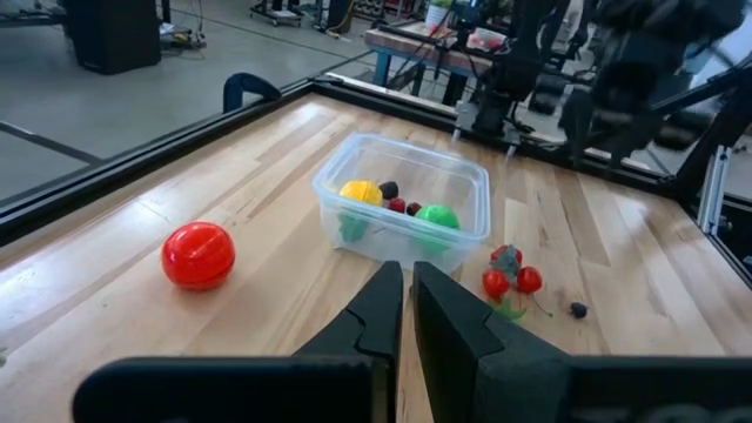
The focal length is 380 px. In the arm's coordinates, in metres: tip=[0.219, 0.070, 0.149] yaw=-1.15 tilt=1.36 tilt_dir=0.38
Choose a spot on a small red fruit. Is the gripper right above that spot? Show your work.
Small red fruit: pixel (495, 277)
Spot straight below the gripper: below the image
Error right in the image ≈ 0.135 m
Error up in the image ≈ 0.200 m
Image right, in the arm's axes = (cos(yaw), sin(yaw)) = (cos(-1.15), sin(-1.15)) = (0.408, -0.913)
Image up, in the arm's axes = (-sin(yaw), cos(yaw)) = (0.913, 0.408)
Move = error right × image right + error up × image up = 0.135 × (0.408, -0.913) + 0.200 × (0.913, 0.408) = (0.238, -0.042) m
New position = tip + move = (0.219, 0.070) + (0.238, -0.042) = (0.457, 0.028) m
Distance to move = √(0.238² + (-0.042)²) = 0.242 m
Lined up (within 0.02 m)? 0.242 ≥ 0.02, so no
